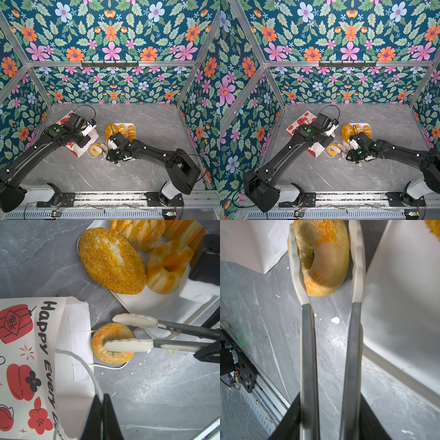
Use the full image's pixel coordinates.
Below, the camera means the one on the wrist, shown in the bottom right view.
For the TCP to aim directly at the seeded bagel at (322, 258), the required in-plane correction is 1 centimetre left and 9 centimetres up.
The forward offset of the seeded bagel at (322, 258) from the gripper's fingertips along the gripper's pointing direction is 8 centimetres.
